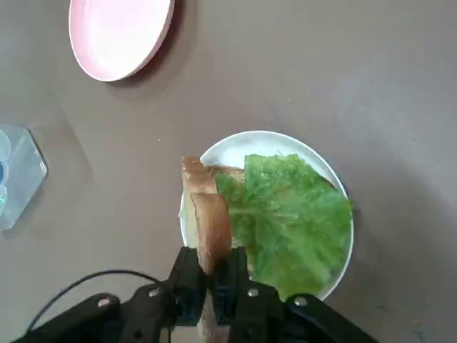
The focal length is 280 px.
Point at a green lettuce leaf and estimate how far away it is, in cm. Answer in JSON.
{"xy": [290, 218], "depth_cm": 23.7}
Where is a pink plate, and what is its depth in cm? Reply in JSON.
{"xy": [116, 35], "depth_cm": 39.2}
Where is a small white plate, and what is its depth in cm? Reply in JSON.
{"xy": [230, 150], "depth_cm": 29.7}
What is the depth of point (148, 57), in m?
0.34
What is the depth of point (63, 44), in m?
0.46
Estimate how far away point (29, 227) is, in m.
0.53
